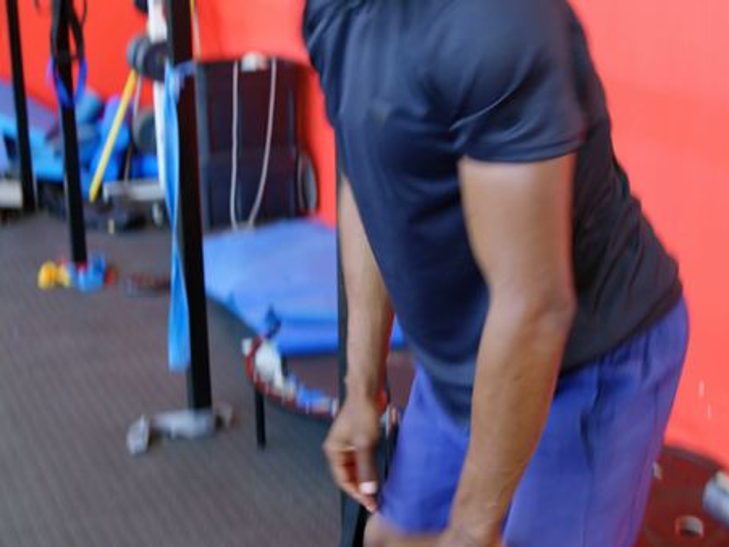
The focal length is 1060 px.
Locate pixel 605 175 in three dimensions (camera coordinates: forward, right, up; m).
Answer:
(1.06, 0.24, 0.10)

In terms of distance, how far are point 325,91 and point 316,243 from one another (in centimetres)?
261

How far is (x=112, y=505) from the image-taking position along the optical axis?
234cm

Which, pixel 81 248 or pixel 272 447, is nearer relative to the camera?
pixel 272 447

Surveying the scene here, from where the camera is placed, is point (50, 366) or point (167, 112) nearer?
point (167, 112)

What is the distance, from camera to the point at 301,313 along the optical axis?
292 cm

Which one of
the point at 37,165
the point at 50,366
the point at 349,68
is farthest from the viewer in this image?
the point at 37,165

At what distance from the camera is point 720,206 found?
7.28 feet

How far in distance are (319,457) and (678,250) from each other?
3.15 feet

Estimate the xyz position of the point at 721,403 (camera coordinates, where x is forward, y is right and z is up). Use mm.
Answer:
(2310, 780, -284)

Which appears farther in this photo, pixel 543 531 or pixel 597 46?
pixel 597 46

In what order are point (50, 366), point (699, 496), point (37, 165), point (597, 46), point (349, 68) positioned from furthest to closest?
point (37, 165), point (50, 366), point (597, 46), point (699, 496), point (349, 68)

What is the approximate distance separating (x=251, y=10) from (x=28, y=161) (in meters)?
1.12

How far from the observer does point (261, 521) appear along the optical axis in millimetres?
2264

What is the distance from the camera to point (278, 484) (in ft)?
7.92

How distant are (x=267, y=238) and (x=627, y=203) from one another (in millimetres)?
2676

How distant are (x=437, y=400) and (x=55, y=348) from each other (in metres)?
2.15

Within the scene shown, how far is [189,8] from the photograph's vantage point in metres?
2.45

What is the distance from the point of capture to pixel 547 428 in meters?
1.14

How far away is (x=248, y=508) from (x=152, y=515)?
203 millimetres

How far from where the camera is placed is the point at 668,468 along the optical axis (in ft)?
6.95

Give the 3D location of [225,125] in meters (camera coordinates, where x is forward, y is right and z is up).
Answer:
(3.82, -0.50, 0.53)

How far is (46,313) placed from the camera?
3444 mm
